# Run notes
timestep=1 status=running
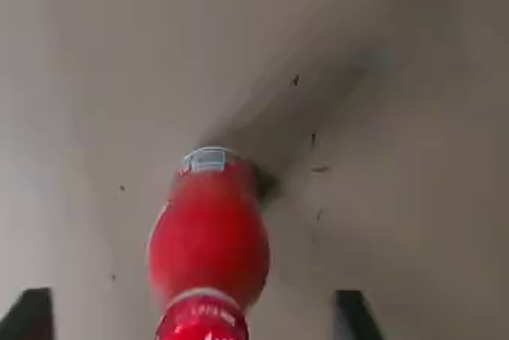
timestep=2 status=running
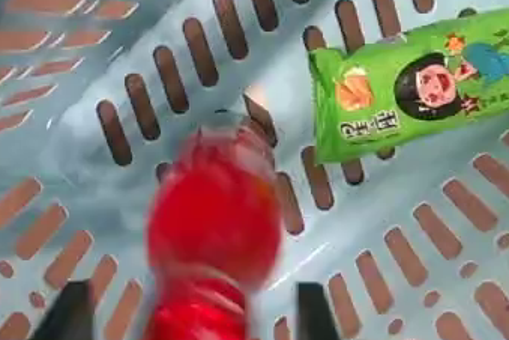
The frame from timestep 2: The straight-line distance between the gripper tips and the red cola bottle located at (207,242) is 4.1 cm.
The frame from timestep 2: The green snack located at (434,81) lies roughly 17.3 cm from the fingertips.
